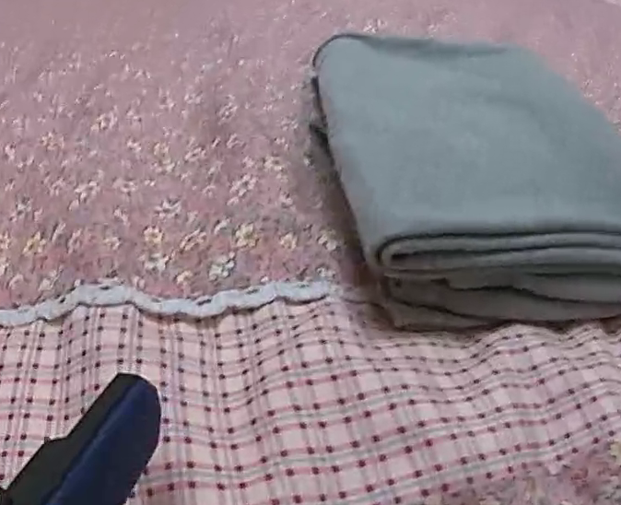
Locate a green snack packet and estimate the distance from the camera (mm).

No green snack packet in this image.

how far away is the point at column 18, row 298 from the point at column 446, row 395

130mm.

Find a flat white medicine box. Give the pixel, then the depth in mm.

No flat white medicine box visible.

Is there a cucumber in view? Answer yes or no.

No.

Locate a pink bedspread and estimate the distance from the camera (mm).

column 46, row 161, 227mm

